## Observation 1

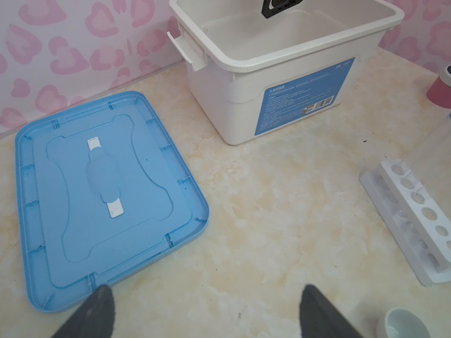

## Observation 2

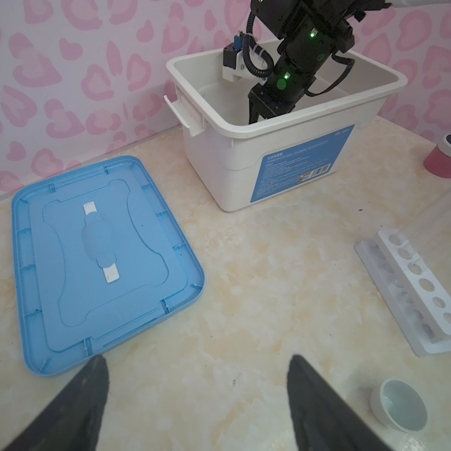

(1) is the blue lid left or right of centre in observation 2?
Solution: Left
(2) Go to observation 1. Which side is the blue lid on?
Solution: Left
